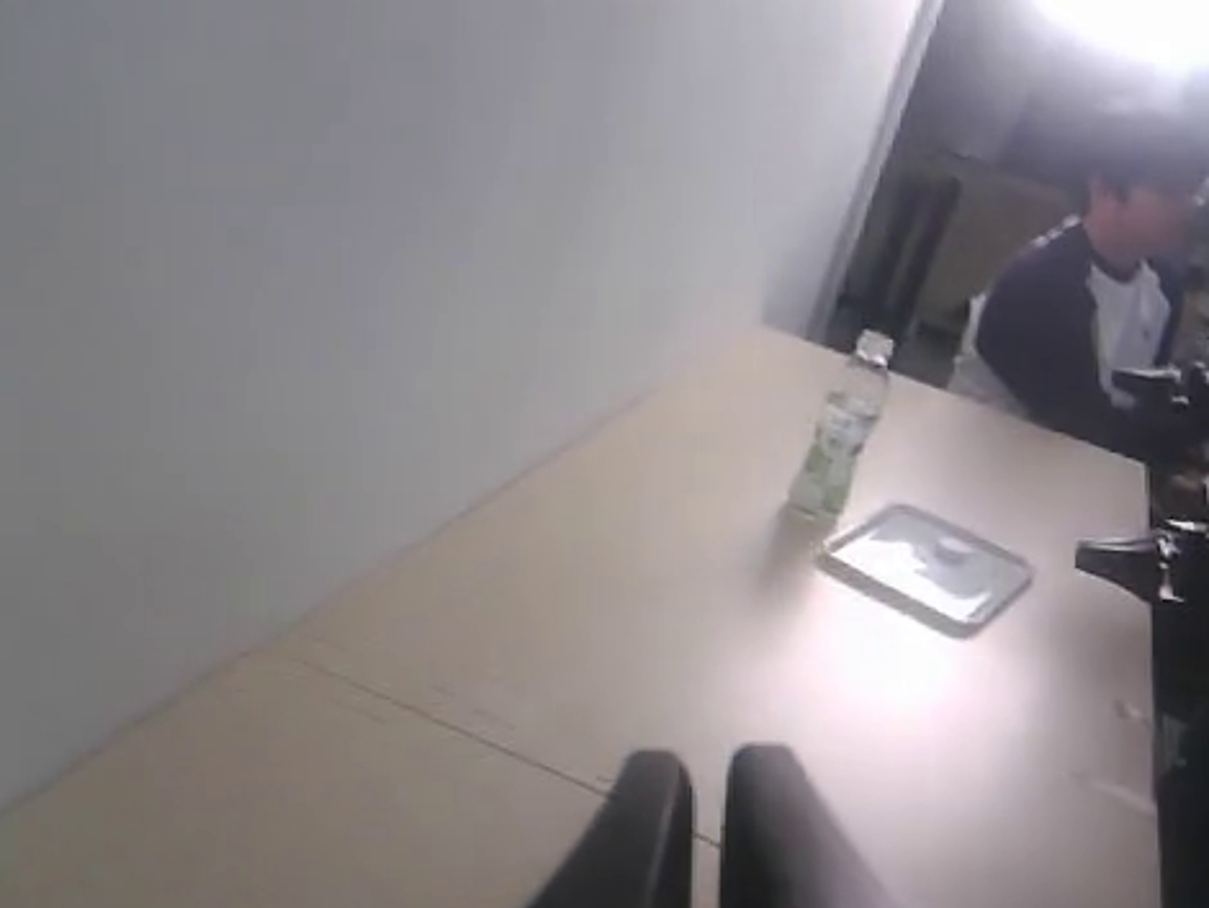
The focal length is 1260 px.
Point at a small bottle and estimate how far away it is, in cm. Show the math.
Pixel: (855, 405)
Edge pixels: (811, 512), (881, 335)
Size in pixels = √((881 − 811)² + (512 − 335)²) = 190 px
Actual size ≈ 20.5 cm
Depth = focal length × actual size ÷ size in pixels = 1260 × 20.5 ÷ 190 = 135.9 cm
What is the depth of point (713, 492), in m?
1.39
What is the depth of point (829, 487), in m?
1.39
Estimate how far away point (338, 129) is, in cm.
72.0
